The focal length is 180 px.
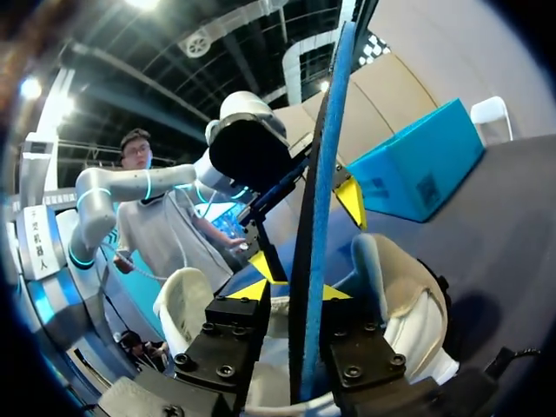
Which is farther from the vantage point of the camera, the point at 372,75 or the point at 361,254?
the point at 372,75

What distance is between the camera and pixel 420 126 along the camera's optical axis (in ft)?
0.753

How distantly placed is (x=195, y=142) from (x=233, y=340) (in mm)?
6372

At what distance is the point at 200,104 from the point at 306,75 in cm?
339.0

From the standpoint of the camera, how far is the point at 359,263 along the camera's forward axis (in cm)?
9.5

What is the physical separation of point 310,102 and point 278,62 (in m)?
3.326

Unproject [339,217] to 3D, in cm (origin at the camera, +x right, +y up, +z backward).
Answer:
(17.6, -1.4, -64.6)

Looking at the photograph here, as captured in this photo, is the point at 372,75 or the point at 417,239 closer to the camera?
the point at 417,239

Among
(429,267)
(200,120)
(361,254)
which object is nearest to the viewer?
(361,254)

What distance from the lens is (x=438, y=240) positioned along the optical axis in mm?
189

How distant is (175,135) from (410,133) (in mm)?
5873

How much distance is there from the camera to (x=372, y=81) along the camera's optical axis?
1.779 m

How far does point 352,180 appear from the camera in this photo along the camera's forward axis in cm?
13.9

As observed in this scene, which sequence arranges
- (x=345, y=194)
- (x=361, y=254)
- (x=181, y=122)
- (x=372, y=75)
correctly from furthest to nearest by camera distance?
1. (x=181, y=122)
2. (x=372, y=75)
3. (x=345, y=194)
4. (x=361, y=254)

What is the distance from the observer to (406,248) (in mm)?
232

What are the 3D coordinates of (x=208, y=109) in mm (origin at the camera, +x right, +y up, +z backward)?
(-2355, 2964, -4237)

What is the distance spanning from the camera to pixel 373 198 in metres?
0.416

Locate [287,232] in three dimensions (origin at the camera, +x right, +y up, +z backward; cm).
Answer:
(-2.9, -20.8, -203.5)

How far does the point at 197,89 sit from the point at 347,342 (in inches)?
202.29

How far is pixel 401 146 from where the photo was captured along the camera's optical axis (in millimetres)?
236

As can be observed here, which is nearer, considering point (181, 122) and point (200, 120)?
point (181, 122)

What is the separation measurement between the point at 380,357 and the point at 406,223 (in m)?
0.310

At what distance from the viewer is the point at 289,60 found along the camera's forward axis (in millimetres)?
3685
